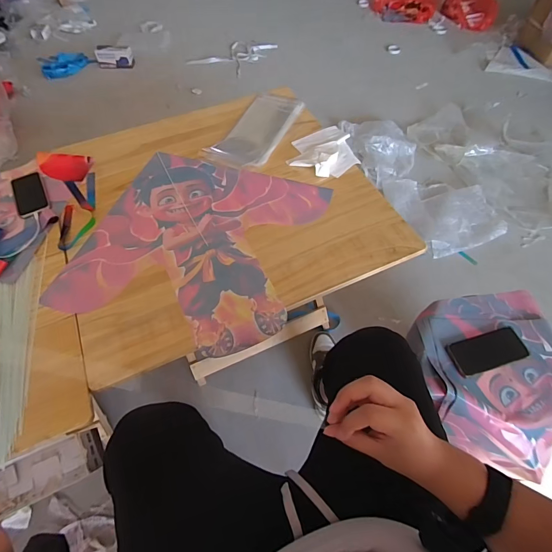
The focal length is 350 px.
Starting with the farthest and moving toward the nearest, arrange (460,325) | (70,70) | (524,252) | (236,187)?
(70,70)
(524,252)
(236,187)
(460,325)

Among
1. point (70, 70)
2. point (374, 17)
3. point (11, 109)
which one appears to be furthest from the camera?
point (374, 17)

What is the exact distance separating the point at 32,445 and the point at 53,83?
218.4 cm

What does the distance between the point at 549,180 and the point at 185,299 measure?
1.604 meters

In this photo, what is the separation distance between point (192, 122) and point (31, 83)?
1.618 metres

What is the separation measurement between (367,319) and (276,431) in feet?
1.651

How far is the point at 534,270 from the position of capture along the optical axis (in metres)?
1.400

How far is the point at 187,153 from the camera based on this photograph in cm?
99.0

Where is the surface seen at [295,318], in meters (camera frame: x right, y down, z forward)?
(0.069, 0.146, 1.211)

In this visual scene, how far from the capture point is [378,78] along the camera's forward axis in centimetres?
214.0

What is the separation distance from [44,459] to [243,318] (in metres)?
0.468

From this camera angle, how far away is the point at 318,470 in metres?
0.705

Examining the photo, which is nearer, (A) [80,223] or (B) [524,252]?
(A) [80,223]

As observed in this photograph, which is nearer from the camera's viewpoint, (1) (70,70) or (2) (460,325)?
(2) (460,325)

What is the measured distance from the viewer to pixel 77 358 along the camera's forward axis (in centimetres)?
68.0

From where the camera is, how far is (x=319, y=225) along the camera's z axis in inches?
33.50

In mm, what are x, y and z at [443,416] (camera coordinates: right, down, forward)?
(362, 303, 749)

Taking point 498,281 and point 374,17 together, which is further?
point 374,17

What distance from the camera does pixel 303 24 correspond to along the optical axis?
2414mm

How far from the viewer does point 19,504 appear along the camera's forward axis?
639mm

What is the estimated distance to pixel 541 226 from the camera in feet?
4.675

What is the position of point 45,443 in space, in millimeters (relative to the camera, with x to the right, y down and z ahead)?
(-395, 287, 596)

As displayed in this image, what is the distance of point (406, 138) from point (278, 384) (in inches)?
51.84
